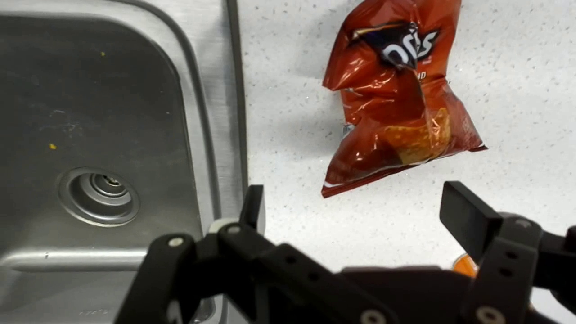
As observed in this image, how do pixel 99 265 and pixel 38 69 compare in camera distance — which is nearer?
pixel 38 69

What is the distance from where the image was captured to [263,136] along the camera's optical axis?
288 mm

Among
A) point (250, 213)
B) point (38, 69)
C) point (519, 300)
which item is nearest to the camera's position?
point (519, 300)

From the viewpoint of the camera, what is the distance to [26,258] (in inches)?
21.20

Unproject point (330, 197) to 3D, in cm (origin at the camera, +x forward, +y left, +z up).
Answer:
(33.7, -4.1, -4.0)

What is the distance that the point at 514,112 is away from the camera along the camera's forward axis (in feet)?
0.94

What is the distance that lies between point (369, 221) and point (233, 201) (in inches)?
5.90

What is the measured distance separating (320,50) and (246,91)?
0.07 meters

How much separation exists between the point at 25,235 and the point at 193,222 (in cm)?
26.7

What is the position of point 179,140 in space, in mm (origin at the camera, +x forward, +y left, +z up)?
(434, 147, 23)

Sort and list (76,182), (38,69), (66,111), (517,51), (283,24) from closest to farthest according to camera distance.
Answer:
(283,24), (517,51), (38,69), (66,111), (76,182)

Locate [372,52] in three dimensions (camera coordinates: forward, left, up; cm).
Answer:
(19.3, -4.8, 6.2)

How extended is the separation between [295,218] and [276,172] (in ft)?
0.22

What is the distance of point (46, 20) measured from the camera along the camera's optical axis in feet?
0.76

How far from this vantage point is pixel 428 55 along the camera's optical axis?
20.9 centimetres

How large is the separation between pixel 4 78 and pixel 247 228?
417 millimetres

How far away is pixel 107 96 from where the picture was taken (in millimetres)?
393

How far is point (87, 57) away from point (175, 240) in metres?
0.35

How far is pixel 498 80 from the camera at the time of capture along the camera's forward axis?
269mm

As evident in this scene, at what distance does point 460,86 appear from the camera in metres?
0.27

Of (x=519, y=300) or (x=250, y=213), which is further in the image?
(x=250, y=213)

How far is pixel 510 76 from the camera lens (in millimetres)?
268

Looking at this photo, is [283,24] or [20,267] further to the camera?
[20,267]
